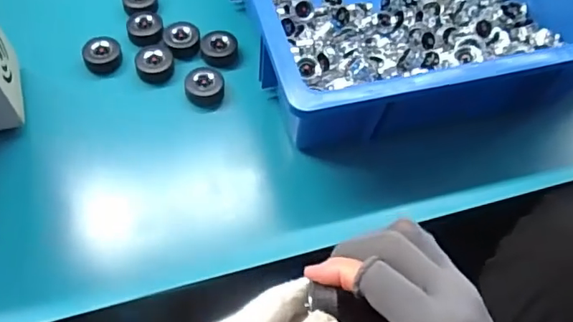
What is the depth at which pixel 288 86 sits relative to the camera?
15.47 inches

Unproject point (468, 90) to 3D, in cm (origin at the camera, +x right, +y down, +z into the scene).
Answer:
(15.6, -6.1, 46.9)

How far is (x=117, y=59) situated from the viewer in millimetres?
500

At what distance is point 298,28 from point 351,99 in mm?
135

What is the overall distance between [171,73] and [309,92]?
0.174 meters

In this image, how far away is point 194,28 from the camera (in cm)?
52.2

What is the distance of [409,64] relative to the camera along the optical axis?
0.457 m

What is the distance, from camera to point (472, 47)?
46.3cm

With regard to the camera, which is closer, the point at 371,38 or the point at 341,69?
the point at 341,69

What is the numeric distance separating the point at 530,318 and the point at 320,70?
0.271m

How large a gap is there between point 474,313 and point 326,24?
323mm

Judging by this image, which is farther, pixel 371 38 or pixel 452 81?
pixel 371 38

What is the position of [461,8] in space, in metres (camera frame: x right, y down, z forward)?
(0.175, -0.155, 0.544)

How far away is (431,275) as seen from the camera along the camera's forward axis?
307 mm

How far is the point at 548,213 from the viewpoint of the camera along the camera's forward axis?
1.548 ft

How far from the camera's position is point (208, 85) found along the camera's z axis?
1.599 ft

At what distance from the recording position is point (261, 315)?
326 millimetres

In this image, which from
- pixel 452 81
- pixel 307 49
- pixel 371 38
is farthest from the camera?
pixel 371 38

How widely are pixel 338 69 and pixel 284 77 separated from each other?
0.069 metres

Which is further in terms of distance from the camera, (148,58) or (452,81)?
(148,58)

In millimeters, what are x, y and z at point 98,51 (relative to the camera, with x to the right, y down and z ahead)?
(-185, -108, 493)

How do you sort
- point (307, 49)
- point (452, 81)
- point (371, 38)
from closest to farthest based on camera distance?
1. point (452, 81)
2. point (307, 49)
3. point (371, 38)

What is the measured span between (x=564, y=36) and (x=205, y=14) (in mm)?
354
